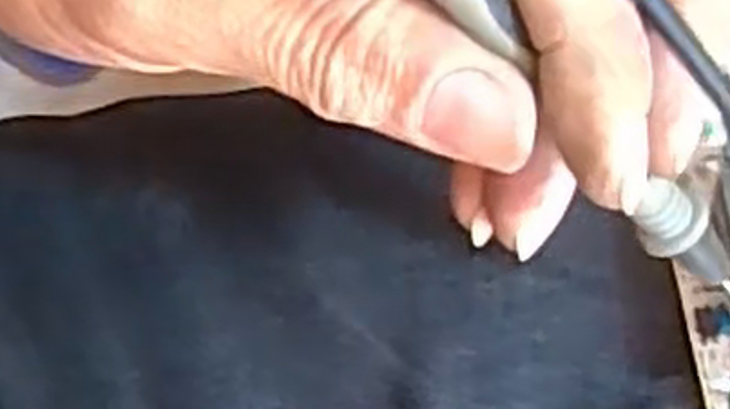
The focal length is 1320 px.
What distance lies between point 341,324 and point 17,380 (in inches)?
3.32

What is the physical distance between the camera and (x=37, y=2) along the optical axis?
0.221 metres

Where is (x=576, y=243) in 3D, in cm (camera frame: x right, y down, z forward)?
(5.1, 0.9, 31.6)

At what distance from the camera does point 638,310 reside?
0.312m

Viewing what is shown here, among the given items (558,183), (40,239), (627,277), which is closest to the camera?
(558,183)

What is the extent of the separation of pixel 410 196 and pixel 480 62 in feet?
0.403

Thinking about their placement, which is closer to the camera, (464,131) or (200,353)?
(464,131)

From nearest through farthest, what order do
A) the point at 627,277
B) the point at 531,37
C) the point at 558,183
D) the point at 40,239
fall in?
1. the point at 531,37
2. the point at 558,183
3. the point at 627,277
4. the point at 40,239

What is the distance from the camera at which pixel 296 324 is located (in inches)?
12.95

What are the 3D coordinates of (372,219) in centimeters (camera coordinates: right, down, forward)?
(0.2, 0.4, 32.5)

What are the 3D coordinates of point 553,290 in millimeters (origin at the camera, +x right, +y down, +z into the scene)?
(45, 21, 316)

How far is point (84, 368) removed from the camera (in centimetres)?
34.2

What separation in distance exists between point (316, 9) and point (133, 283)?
0.504 ft

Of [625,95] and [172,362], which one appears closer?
[625,95]

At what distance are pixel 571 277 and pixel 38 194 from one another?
0.143 m

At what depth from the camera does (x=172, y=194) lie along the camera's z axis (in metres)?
0.344

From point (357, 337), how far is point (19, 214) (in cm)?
9.6

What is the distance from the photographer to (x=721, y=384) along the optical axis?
304mm

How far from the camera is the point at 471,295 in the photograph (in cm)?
32.0

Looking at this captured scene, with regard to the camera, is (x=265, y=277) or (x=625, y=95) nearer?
(x=625, y=95)

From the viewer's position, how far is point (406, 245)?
1.057 feet

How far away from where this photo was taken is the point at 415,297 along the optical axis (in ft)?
1.059

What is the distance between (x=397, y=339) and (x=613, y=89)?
5.45 inches
